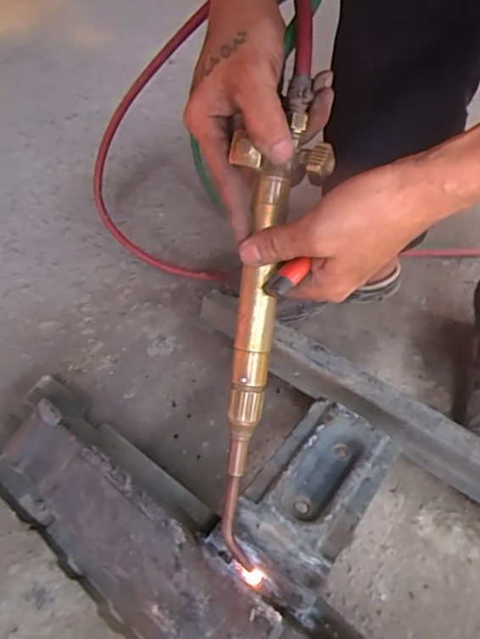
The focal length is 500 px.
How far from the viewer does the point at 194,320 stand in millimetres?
707

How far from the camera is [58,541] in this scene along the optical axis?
494 millimetres

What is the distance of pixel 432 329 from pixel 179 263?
15.12 inches

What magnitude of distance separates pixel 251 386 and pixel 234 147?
6.42 inches

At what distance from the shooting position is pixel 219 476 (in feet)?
1.83

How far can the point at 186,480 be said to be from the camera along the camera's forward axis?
55.6 centimetres

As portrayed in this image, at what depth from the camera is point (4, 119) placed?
1009 millimetres

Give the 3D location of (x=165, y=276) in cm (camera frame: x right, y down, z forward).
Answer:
(-11.2, -6.4, 75.1)

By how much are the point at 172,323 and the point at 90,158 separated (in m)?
0.43

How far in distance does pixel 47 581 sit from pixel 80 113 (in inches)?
35.35

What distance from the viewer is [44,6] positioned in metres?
1.43

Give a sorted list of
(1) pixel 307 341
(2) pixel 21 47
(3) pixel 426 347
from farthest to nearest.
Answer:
1. (2) pixel 21 47
2. (3) pixel 426 347
3. (1) pixel 307 341

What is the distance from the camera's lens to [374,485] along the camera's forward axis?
44.9 cm

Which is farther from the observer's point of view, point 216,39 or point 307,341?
point 307,341

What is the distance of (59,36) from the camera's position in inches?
51.52

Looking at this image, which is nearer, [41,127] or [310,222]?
[310,222]

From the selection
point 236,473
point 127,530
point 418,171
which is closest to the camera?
point 418,171

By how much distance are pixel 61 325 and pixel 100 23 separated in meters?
1.09

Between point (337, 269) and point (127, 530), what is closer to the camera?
point (337, 269)

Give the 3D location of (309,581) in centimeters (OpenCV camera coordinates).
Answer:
(5.4, 20.7, 39.3)

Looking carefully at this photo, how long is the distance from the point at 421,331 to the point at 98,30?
122.6 centimetres

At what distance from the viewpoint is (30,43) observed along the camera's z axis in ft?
4.15

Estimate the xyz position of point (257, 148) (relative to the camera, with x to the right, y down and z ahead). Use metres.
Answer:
(0.011, -0.109, 0.318)
